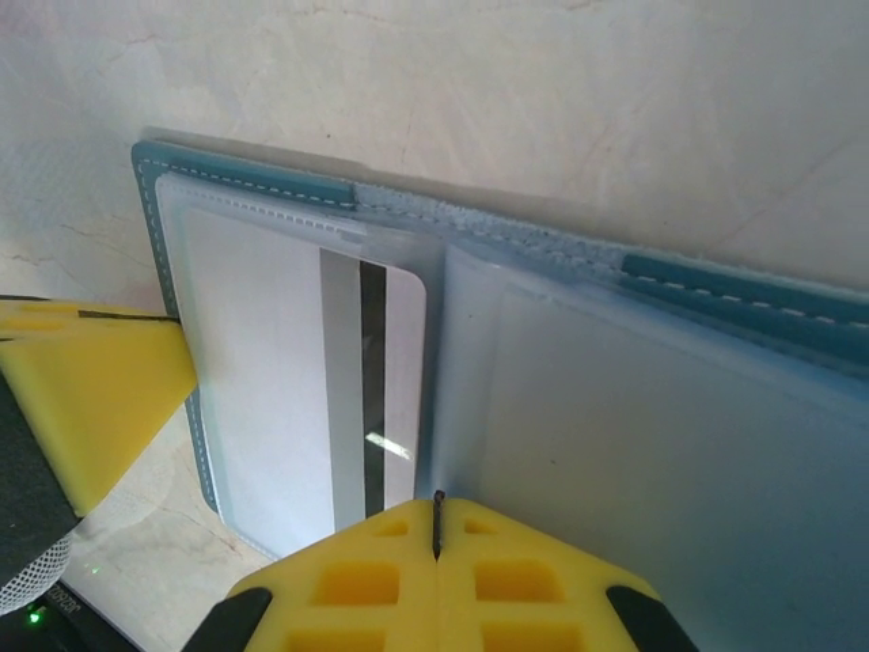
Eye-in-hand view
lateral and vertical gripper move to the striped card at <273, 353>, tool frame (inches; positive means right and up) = -1.3, 0.8
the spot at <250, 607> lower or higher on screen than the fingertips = lower
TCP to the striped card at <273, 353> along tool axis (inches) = 1.0
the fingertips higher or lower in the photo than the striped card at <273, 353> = lower
